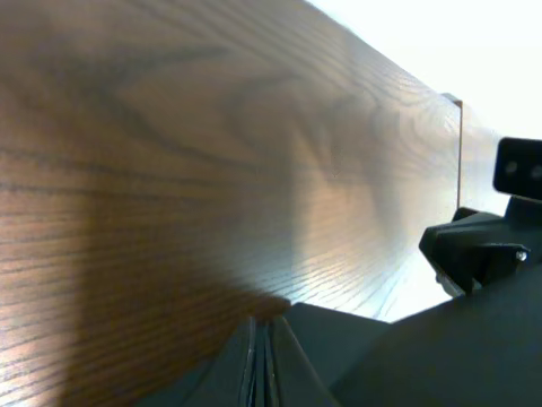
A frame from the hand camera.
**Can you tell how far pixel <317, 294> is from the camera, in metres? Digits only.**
0.356

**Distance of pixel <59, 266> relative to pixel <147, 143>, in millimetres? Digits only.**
75

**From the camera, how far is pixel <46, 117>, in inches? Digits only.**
6.0

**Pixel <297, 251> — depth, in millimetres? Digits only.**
322

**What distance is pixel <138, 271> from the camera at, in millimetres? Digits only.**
194

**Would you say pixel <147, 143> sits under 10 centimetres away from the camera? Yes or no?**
No.

